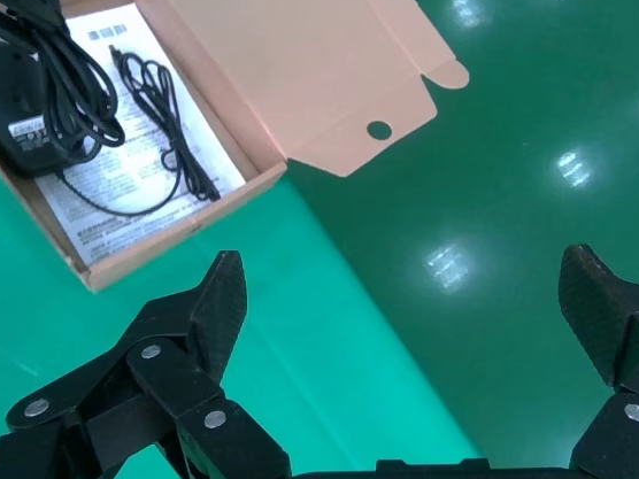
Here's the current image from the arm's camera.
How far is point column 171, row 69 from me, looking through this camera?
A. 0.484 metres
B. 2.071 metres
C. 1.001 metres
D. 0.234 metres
A
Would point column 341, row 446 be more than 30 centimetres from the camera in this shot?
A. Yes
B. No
A
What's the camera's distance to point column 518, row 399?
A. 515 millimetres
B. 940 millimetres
A
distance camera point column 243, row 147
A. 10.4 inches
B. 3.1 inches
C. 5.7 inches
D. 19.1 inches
D
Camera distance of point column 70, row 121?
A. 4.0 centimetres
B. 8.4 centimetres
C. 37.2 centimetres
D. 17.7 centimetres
C
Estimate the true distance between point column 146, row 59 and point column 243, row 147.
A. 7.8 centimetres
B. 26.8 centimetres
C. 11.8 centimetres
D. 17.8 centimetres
C
